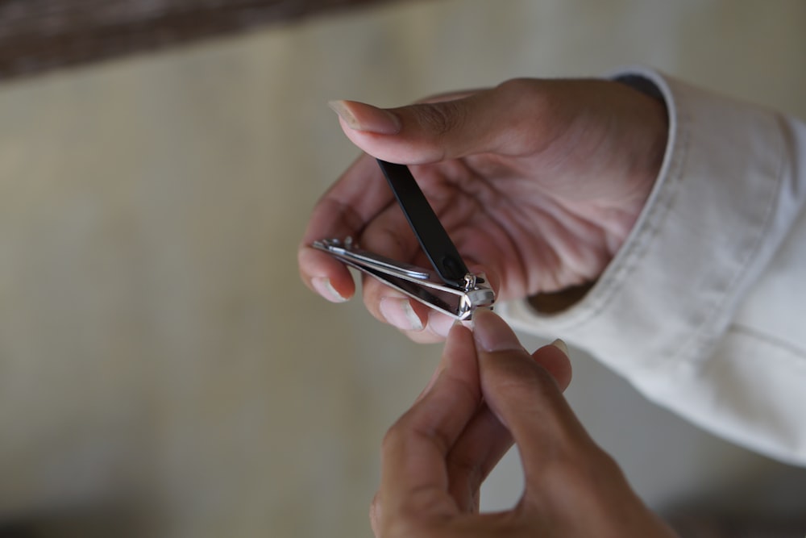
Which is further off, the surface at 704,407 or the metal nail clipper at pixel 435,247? the surface at 704,407
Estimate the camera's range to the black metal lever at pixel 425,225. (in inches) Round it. 12 inches
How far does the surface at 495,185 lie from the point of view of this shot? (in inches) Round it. 15 inches
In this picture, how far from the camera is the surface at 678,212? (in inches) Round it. 13 inches
